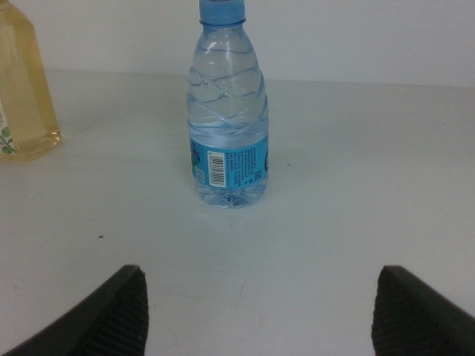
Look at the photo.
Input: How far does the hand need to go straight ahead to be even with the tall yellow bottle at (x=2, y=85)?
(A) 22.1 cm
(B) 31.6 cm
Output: B
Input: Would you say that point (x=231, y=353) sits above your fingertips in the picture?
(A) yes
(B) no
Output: B
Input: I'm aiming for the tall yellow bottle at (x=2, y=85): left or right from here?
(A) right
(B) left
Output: B
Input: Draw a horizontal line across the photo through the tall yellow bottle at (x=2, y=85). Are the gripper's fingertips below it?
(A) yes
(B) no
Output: A
